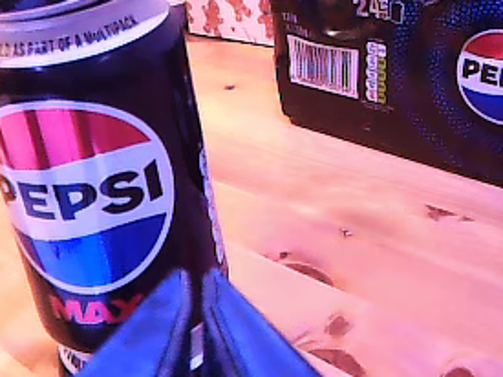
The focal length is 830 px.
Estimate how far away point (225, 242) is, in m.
0.504
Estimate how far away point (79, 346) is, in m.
0.256
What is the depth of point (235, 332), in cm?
10.6
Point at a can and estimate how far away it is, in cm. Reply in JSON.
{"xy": [83, 94], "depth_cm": 21.6}
